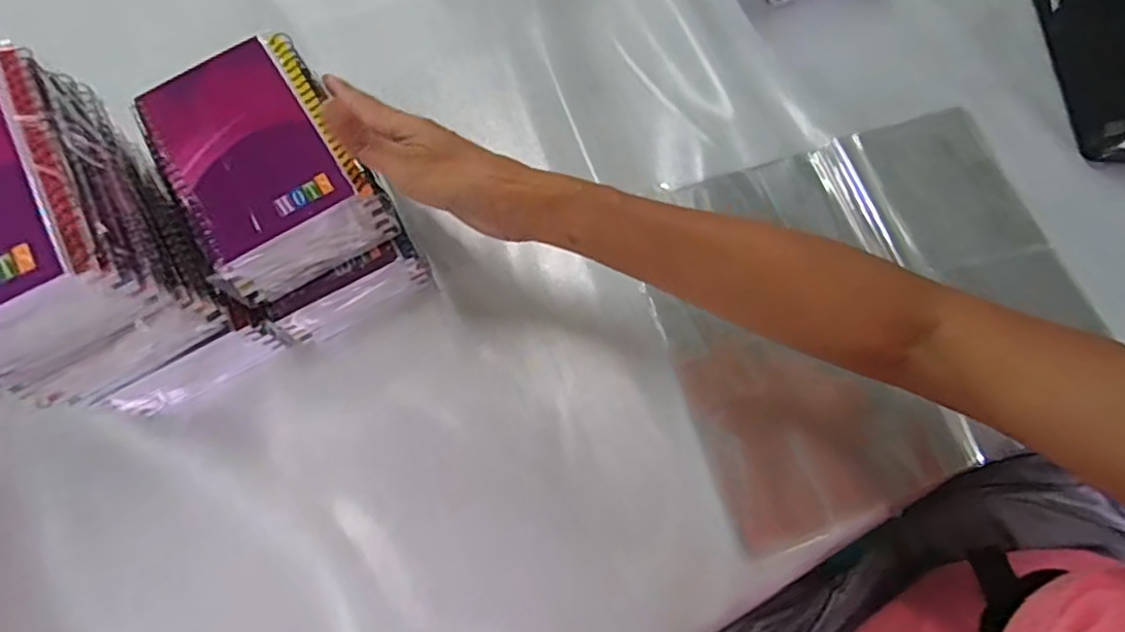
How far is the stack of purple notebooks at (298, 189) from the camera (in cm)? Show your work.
Edge pixels: (180, 73), (312, 337)
Real size: about 18.9 cm
Size in pixels = sqrt((312 - 180)^2 + (337 - 73)^2) = 295 px
Focal length: about 630 px
Distance = focal length * real size / size in pixels = 630 * 18.9 / 295 = 40.4 cm
